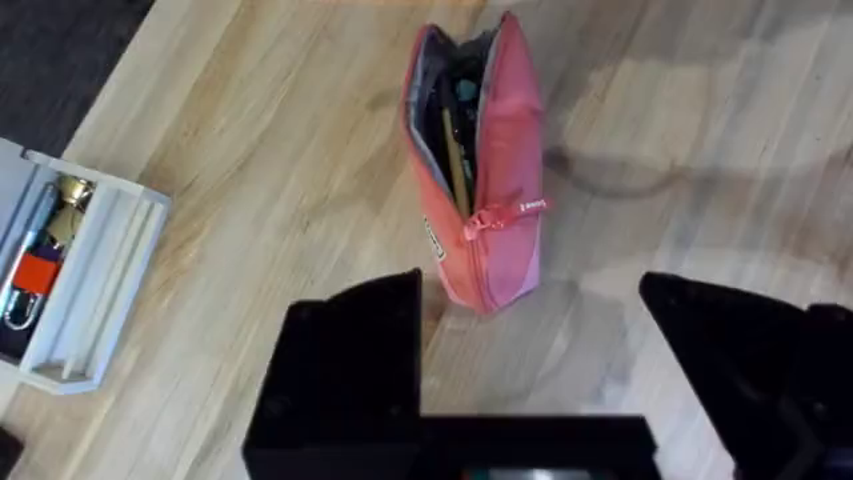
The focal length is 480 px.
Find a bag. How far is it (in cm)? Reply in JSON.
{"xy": [496, 187], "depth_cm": 34.4}
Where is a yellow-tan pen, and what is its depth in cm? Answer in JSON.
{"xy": [457, 159], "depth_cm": 39.5}
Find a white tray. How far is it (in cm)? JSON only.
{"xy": [67, 294], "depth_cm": 41.7}
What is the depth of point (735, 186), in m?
0.41
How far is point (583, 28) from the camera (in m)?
0.45
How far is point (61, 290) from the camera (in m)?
0.41
